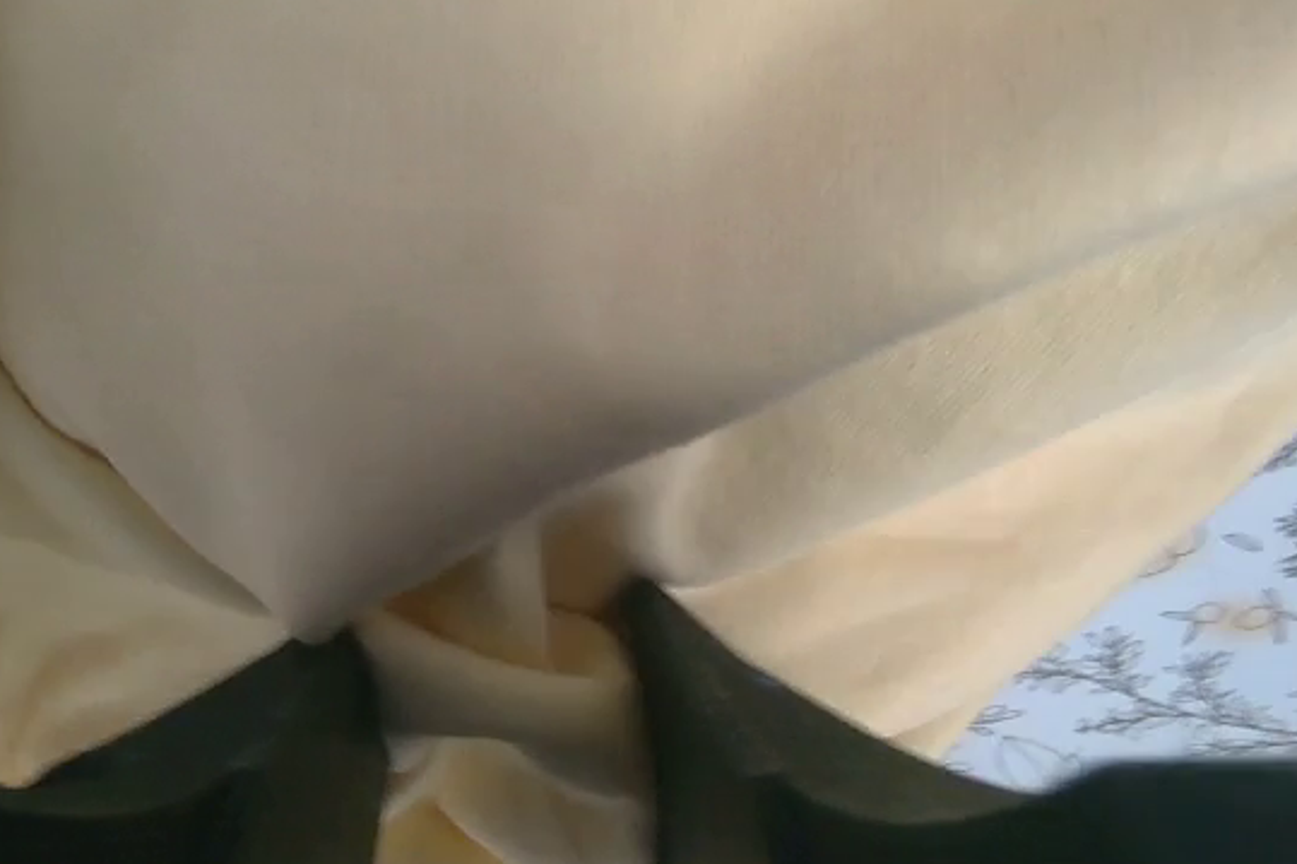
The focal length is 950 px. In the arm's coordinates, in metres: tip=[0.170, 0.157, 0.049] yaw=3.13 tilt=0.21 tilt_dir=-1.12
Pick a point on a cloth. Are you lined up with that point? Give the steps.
Cloth: at (415, 273)
Going straight down, the gripper lands at: (513, 599)
Error right in the picture ~ -0.014 m
Error up in the picture ~ 0.053 m
Picture right, in the arm's axes = (cos(yaw), sin(yaw)) = (cos(3.13), sin(3.13)) = (-1.000, 0.012)
Picture up, in the arm's axes = (-sin(yaw), cos(yaw)) = (-0.012, -1.000)
Move = error right * picture right + error up * picture up = -0.014 * (-1.000, 0.012) + 0.053 * (-0.012, -1.000) = (0.013, -0.053) m
New position = tip + move = (0.170, 0.157) + (0.013, -0.053) = (0.183, 0.104) m
Distance to move = sqrt(0.013**2 + (-0.053)**2) = 0.055 m
Lined up (within 0.02 m)? 0.055 >= 0.02, so no
